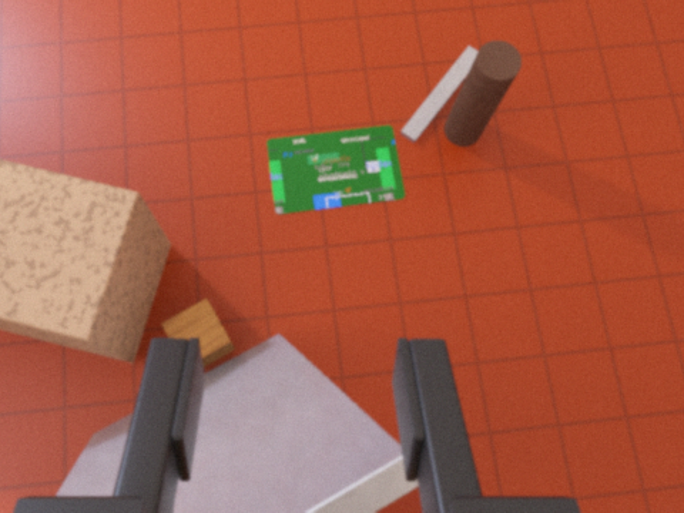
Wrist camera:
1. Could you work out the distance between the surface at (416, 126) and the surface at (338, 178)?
6.4 cm
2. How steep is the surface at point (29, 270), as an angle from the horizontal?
0 degrees
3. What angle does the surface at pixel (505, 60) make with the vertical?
90 degrees
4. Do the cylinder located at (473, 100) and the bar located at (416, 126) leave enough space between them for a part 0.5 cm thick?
Yes
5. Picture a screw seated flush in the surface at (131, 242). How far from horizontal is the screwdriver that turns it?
0 degrees
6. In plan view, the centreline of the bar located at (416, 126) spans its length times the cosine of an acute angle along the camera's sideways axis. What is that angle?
54 degrees
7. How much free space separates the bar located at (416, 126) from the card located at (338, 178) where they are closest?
0.4 cm
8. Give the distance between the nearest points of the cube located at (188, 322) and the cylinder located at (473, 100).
19.3 cm
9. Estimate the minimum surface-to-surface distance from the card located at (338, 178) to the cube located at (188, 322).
7.4 cm
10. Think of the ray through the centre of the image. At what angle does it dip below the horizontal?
74 degrees
